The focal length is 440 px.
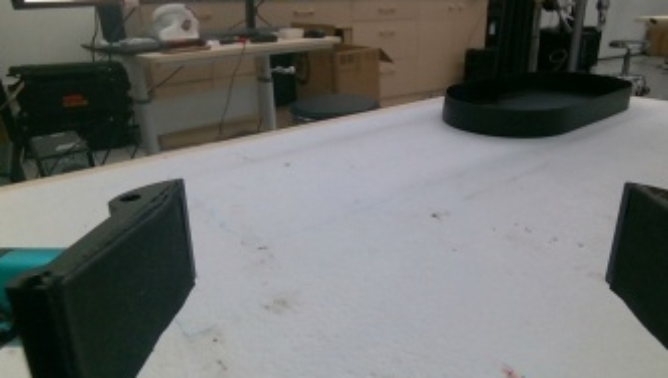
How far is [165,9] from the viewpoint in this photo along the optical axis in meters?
1.685

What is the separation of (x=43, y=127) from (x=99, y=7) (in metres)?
1.148

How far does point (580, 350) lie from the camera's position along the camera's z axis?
0.573ft

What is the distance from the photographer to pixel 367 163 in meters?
0.385

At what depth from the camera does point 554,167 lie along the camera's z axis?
14.28 inches

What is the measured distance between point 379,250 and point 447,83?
334.6 centimetres

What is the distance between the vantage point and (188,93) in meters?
1.901

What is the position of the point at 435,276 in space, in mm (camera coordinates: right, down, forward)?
(53, 45, 226)

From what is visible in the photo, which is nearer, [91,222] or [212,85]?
[91,222]

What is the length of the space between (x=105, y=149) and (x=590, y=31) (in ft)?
11.956

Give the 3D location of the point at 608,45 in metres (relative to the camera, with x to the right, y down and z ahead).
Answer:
(2.369, -1.240, 3.579)

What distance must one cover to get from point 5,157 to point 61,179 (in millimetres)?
1266

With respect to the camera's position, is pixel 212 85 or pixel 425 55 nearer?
pixel 212 85

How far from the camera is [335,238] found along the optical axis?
0.876 ft

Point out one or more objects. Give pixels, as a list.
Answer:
- distant tray (534, 101)

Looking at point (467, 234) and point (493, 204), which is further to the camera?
point (493, 204)

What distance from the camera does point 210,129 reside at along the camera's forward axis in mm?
2008

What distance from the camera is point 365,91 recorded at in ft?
7.882
